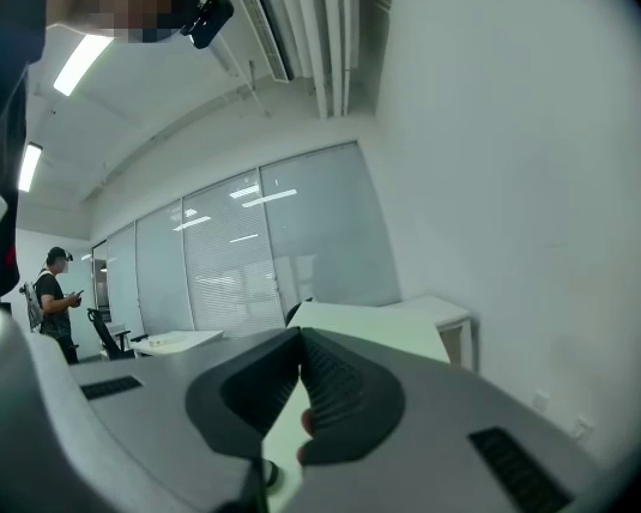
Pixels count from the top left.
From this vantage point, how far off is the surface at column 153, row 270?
1.72 m
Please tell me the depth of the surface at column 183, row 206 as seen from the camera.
1.71 m
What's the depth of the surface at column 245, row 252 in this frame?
1.62 m
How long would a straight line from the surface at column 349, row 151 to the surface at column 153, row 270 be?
2.65 m
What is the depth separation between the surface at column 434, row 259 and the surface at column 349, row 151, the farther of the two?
0.24 m
